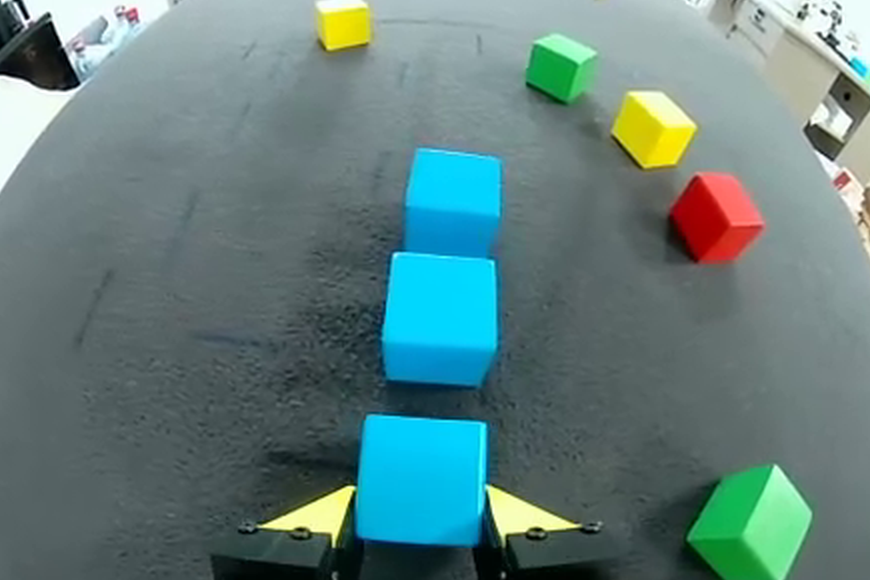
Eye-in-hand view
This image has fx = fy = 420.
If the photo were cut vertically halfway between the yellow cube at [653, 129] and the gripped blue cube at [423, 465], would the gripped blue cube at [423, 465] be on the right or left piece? left
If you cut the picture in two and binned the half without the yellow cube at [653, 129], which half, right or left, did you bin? left
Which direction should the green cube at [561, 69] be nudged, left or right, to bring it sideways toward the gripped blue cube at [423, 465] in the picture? left
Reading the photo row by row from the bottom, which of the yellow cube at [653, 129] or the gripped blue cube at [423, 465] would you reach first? the gripped blue cube
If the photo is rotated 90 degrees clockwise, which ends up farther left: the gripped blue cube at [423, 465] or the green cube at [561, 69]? the gripped blue cube
